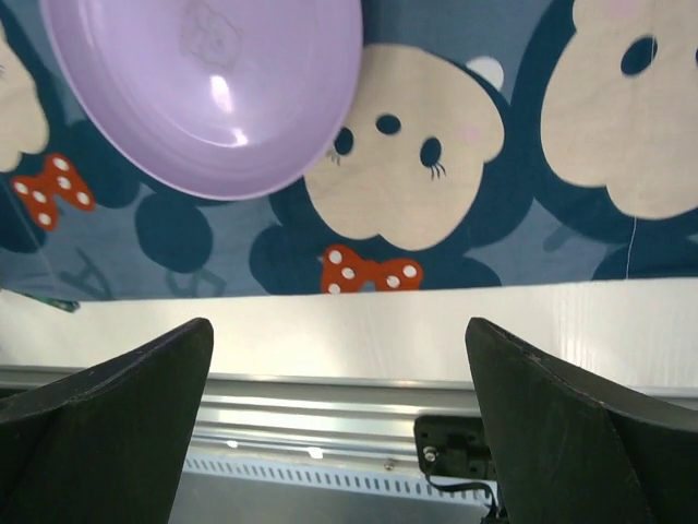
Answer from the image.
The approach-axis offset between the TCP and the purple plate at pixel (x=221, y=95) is 186 mm.
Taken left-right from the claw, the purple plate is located 79 mm left.
